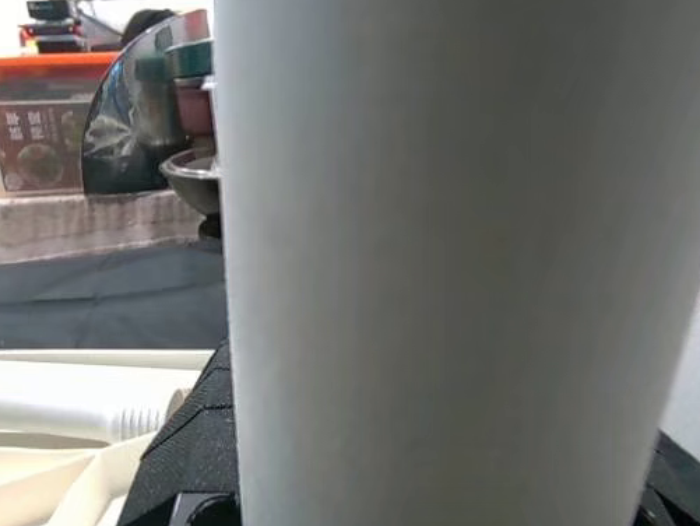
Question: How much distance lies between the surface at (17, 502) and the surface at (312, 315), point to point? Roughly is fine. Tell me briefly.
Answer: distance from the surface at (17, 502) to the surface at (312, 315) is roughly 35 cm

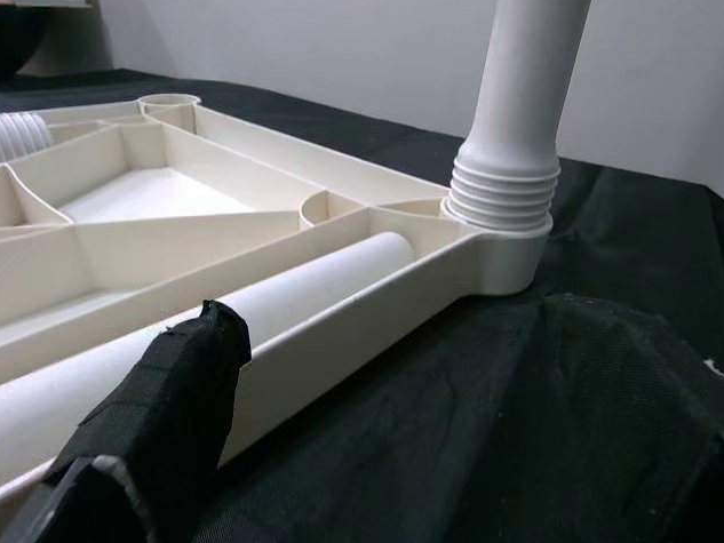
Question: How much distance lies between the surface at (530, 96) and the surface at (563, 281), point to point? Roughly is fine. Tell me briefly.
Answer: distance from the surface at (530, 96) to the surface at (563, 281) is roughly 10 cm

